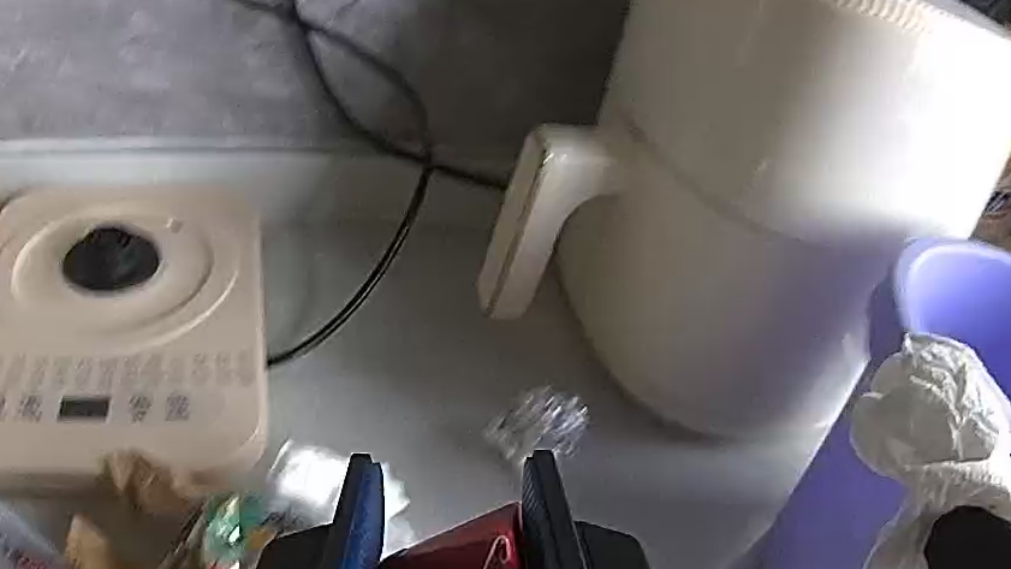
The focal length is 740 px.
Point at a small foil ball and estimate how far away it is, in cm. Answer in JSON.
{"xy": [539, 422], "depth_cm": 33.1}
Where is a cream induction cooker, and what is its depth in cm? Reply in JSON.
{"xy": [106, 350], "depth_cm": 33.4}
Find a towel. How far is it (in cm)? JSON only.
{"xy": [935, 446], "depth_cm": 10.9}
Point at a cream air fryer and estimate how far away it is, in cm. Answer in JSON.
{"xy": [785, 206], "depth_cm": 29.8}
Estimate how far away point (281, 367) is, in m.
0.384
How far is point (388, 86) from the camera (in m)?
0.461
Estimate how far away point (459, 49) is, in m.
0.456
